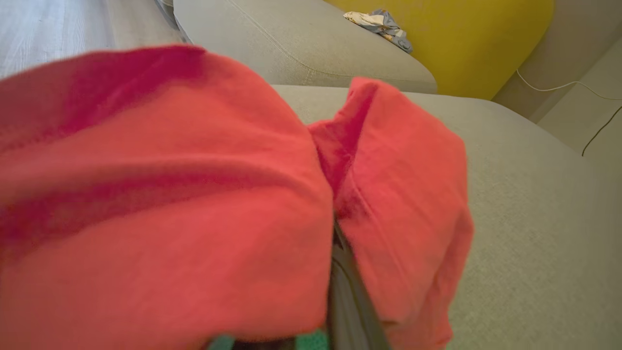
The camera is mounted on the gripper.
**What's farther from the viewpoint: the seat @ (525, 218) or the small patterned cloth @ (378, 22)?
[a] the seat [b] the small patterned cloth**
b

**i need the depth for the yellow cushion @ (461, 39)
[a] 12.1 cm [b] 39.0 cm [c] 21.7 cm [d] 70.1 cm**
d

**What's farther from the viewpoint: point (510, 61) or point (545, 212)?
[a] point (510, 61) [b] point (545, 212)**
a

**Distance of point (122, 35) from camera < 200 cm?
[a] No [b] Yes**
b

